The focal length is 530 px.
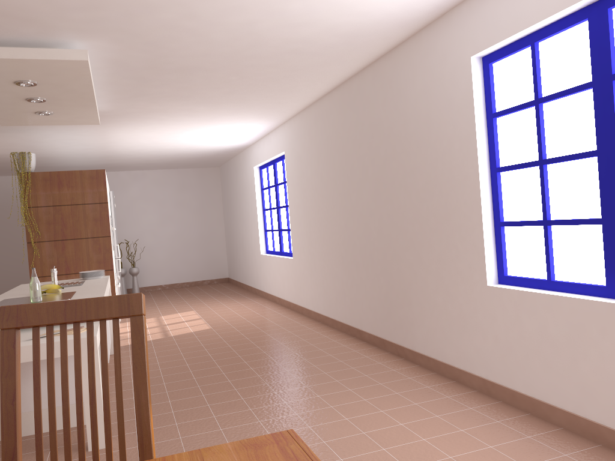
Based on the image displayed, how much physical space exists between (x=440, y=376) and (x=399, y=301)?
0.76m

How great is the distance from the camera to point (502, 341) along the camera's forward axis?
325 cm

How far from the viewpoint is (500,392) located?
329cm

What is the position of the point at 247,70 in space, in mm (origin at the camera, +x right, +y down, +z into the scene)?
(-505, -1340, 4460)

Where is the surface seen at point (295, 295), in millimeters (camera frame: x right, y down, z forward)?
(-165, 865, 7134)

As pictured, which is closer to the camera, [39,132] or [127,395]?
[127,395]

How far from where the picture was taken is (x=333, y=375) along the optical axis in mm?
4100

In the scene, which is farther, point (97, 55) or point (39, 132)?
point (39, 132)

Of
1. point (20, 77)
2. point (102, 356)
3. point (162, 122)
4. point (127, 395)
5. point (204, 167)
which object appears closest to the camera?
point (102, 356)

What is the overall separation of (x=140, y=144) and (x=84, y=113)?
2897 millimetres

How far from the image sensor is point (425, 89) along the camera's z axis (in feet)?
12.5

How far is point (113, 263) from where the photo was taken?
635 centimetres

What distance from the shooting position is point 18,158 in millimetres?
5985

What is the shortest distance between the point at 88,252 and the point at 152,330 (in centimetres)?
122

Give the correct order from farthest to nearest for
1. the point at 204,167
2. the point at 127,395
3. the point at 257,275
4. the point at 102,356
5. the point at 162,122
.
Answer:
the point at 204,167, the point at 257,275, the point at 162,122, the point at 127,395, the point at 102,356

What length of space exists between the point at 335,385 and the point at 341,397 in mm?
279

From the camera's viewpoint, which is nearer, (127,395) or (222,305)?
(127,395)

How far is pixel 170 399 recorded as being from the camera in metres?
3.83

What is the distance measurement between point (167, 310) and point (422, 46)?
5868mm

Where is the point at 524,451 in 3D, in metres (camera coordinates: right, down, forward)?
(1.06, 1.08, 2.59)

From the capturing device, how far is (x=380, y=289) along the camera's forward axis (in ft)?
15.6

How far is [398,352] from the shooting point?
4497 millimetres

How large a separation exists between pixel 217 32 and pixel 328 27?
749mm
